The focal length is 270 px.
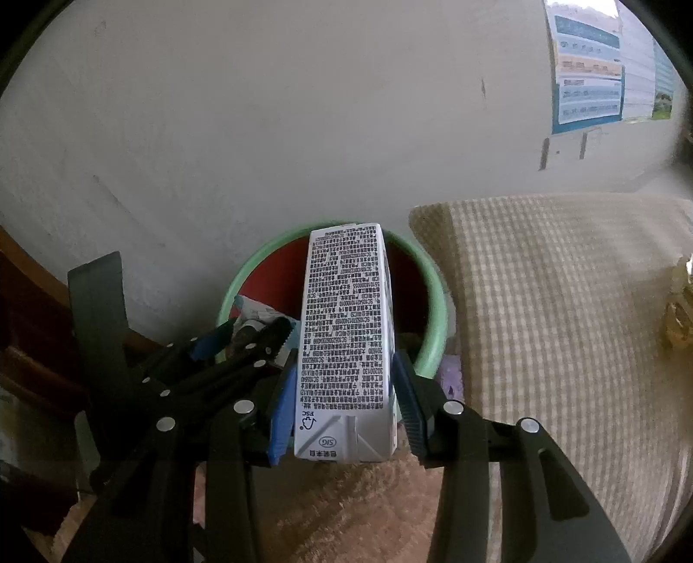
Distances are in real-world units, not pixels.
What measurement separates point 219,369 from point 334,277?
0.078 m

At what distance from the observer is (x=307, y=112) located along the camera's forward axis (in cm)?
28.8

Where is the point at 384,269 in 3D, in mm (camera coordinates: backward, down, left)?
(-122, -10, -18)

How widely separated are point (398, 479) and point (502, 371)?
114 millimetres

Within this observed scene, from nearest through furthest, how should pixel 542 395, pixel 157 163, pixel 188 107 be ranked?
1. pixel 542 395
2. pixel 188 107
3. pixel 157 163

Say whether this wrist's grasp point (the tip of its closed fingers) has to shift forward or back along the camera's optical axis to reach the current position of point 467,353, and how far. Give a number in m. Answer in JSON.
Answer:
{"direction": "forward", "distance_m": 0.071}

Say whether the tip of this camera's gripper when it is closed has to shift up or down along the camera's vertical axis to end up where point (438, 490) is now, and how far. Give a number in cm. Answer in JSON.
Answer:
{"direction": "down", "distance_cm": 9.4}

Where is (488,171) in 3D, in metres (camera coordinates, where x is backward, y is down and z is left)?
(-0.426, -0.234, -0.278)

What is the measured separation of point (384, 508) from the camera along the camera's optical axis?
0.124 metres

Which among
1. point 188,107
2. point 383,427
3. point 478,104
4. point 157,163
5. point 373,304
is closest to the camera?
point 383,427

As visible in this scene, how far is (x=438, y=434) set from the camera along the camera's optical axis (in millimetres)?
72

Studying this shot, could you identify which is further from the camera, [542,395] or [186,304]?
[186,304]

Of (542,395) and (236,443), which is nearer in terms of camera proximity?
(236,443)

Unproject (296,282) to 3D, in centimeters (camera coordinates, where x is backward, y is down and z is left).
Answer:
(-35.7, -1.3, 6.6)

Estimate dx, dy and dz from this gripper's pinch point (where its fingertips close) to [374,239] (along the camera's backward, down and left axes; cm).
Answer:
(-0.2, -6.3, -1.4)

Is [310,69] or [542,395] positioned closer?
[542,395]

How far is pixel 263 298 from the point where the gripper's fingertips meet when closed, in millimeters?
233

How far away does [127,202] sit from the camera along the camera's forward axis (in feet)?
0.955

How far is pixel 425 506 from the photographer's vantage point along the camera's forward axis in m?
0.124

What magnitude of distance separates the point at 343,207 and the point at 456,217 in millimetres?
210

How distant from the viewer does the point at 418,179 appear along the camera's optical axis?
16.32 inches

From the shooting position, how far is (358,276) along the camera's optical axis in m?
0.122

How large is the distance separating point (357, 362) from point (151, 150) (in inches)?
14.83

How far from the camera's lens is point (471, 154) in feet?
1.275

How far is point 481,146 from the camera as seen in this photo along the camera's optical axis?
377mm

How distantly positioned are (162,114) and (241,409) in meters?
0.360

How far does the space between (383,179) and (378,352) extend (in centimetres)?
36.4
